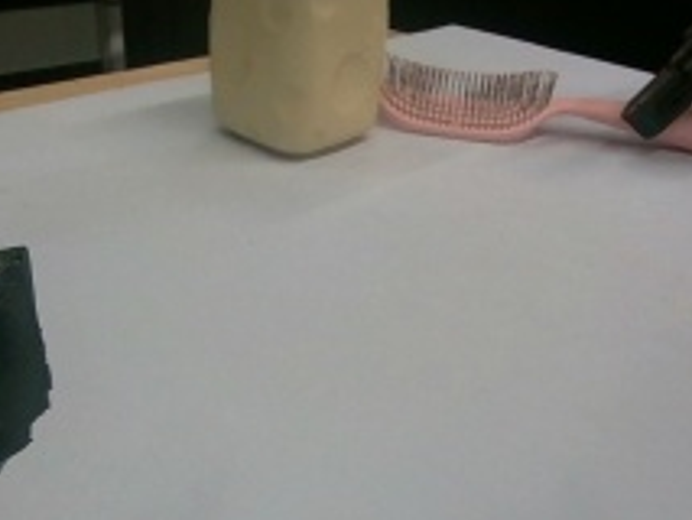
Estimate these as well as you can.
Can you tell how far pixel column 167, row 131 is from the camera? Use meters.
Pixel column 167, row 131 sits about 0.425 m away.
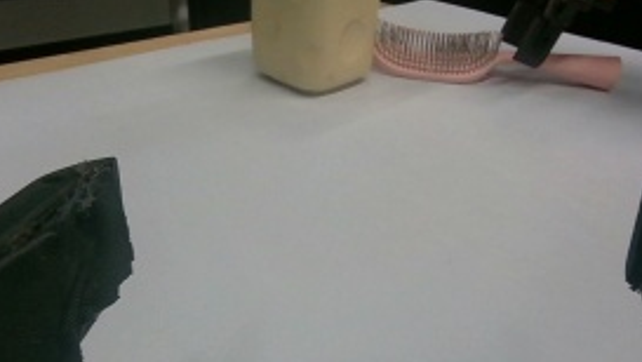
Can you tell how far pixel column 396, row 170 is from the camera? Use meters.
Pixel column 396, row 170 sits about 0.311 m away.
